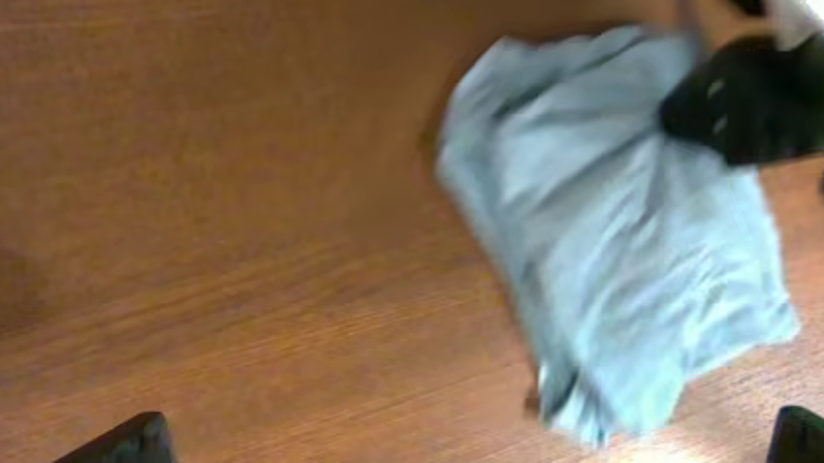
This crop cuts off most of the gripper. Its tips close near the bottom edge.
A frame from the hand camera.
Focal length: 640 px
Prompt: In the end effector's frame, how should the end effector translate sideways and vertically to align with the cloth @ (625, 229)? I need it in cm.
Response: 9.0 right; 10.6 down

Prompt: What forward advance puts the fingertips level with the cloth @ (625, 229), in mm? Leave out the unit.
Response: 275

